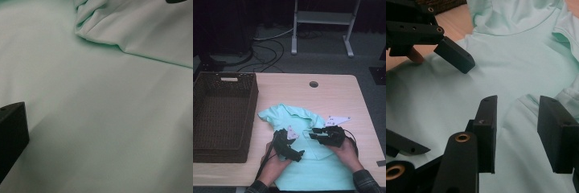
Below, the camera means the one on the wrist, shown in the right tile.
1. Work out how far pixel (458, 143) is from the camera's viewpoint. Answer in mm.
About 66 mm
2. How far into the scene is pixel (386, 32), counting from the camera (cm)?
About 14.6 cm
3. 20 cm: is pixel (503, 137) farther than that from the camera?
No
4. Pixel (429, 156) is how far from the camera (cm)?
About 14.8 cm
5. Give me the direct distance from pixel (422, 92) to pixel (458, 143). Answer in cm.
About 13.9 cm
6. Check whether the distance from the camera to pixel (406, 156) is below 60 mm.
No
